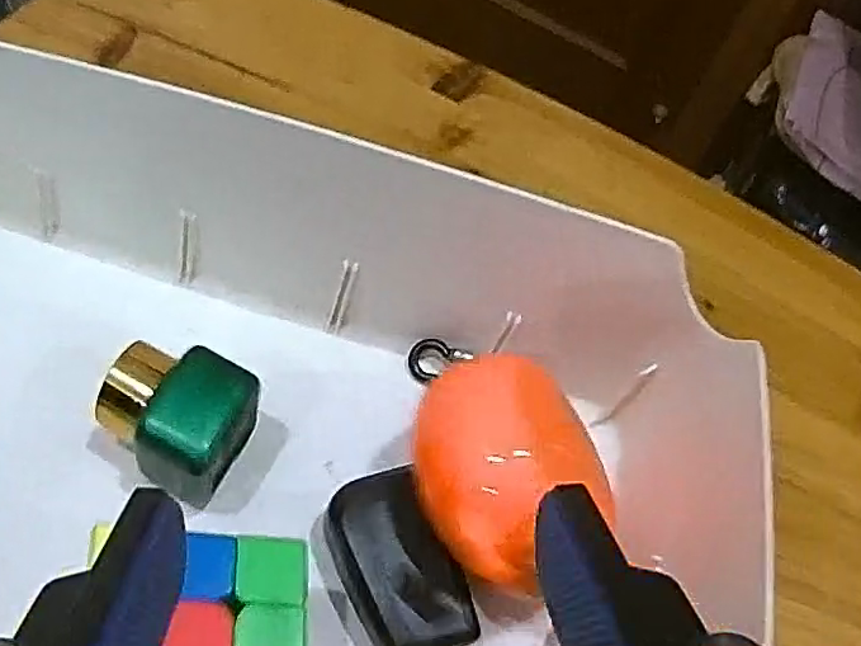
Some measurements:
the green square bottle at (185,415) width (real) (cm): 5
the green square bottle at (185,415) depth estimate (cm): 22
